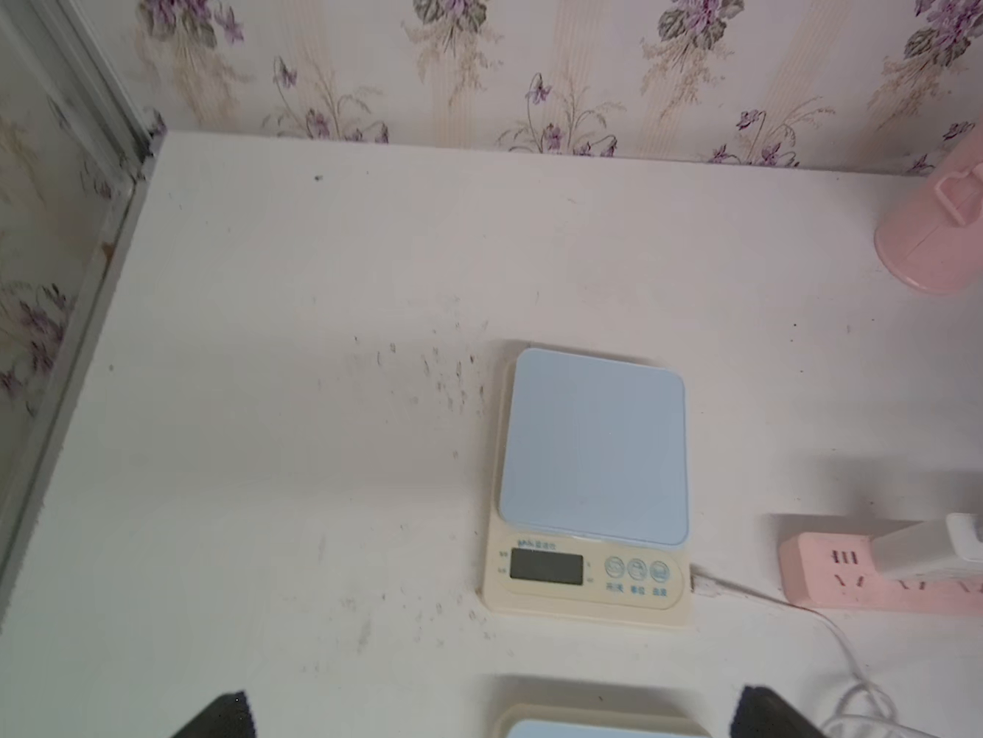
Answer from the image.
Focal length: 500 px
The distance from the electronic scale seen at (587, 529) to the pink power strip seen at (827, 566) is 0.160 m.
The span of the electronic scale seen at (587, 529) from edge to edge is 0.128 m.
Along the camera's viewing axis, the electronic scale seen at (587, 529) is 0.319 m out.
